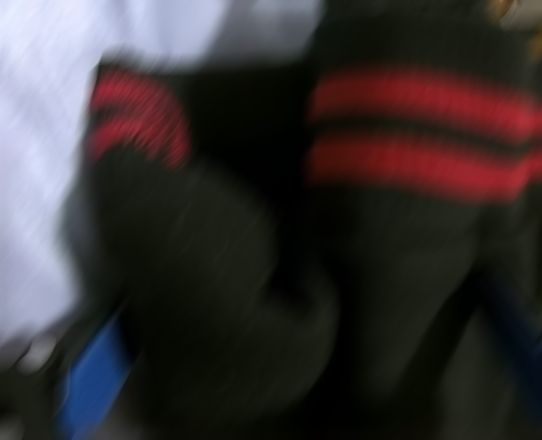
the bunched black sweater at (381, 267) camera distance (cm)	8.9
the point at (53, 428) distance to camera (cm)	5.6
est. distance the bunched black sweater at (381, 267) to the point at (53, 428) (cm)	8.0
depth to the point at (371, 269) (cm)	9.0
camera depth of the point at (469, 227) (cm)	9.0
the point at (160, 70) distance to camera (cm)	10.6
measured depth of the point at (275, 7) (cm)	13.6
